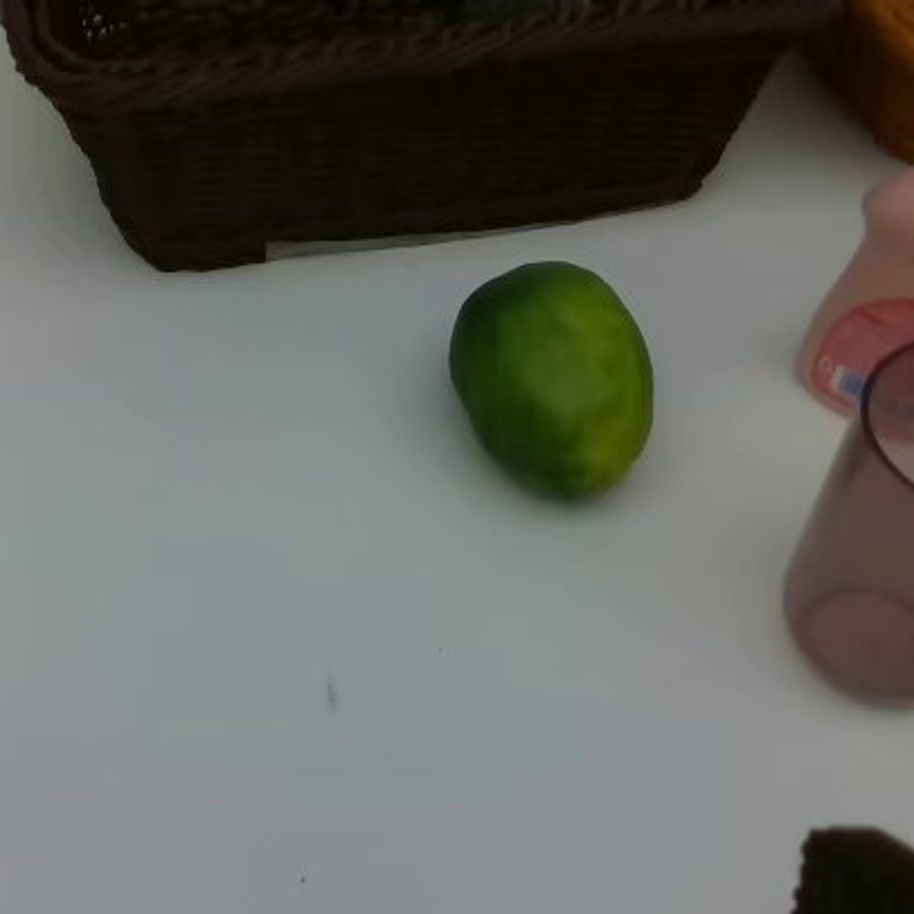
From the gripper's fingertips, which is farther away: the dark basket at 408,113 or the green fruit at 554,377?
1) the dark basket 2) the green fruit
1)

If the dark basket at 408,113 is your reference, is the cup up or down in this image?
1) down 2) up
1)

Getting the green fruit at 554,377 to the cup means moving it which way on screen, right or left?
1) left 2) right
2)

